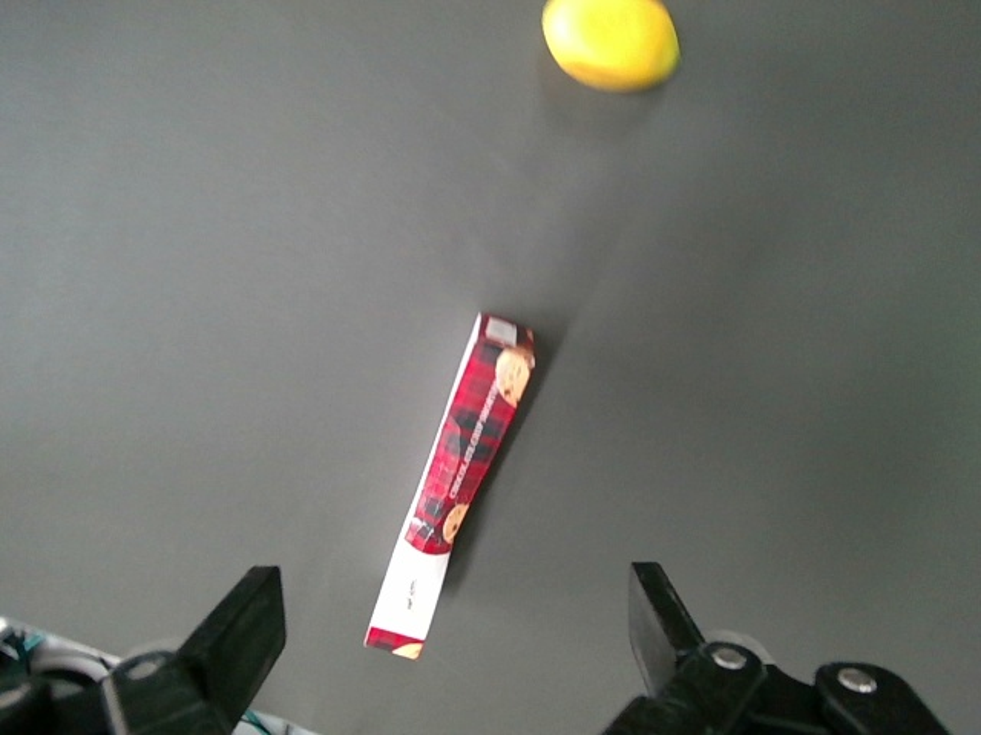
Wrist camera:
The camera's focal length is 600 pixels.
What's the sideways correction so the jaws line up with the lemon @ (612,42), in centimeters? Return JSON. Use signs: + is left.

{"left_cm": -8.4}

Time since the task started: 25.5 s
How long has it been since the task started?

25.5 seconds

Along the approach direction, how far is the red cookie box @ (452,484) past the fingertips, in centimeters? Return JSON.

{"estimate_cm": 21.8}

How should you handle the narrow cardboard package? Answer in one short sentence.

Grip it gently across its narrow width so the cardboard isn't crushed.

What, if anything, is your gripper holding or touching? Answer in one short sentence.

My gripper is open and isn't holding anything.

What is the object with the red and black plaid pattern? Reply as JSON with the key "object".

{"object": "cookie box"}

